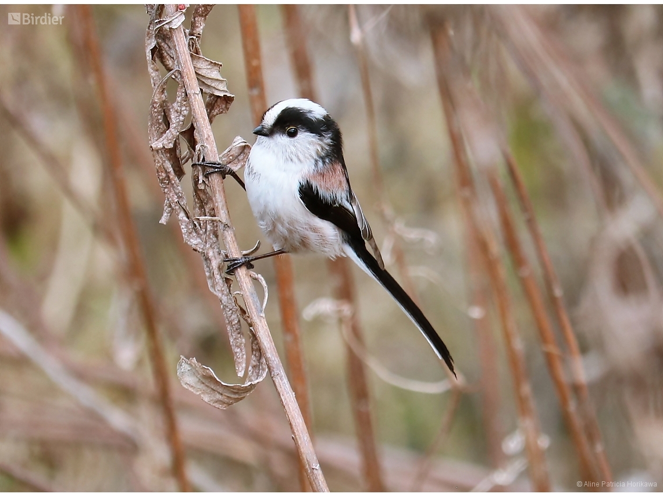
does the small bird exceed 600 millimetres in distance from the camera nope
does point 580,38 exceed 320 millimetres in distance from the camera yep
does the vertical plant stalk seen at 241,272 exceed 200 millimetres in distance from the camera yep
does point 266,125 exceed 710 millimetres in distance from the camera nope
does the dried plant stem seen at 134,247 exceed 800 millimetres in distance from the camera nope
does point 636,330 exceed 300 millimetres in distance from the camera yep
